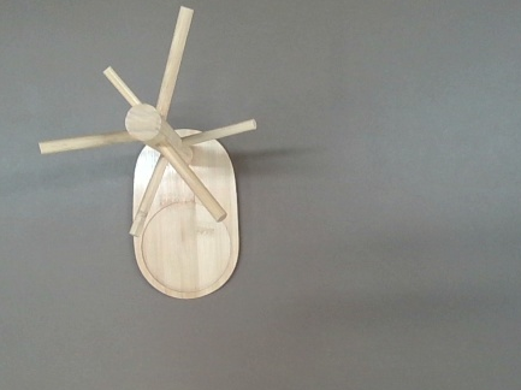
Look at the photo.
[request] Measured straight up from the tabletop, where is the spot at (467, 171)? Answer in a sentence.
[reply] It's 0.000 metres up.
